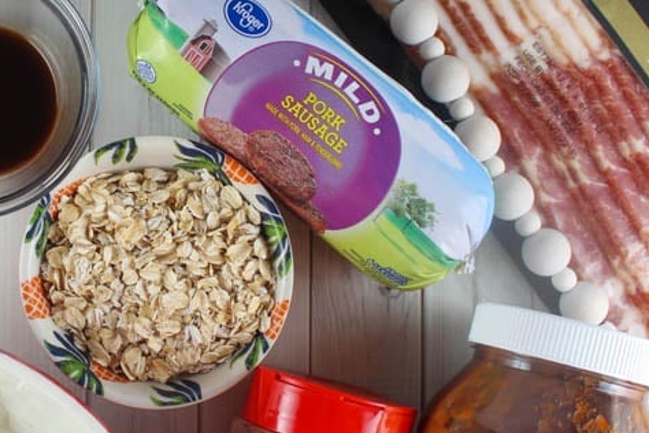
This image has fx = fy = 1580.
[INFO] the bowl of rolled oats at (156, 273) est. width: 10.7 cm
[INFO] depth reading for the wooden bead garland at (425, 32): 65.1 cm
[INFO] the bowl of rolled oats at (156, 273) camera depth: 62.2 cm
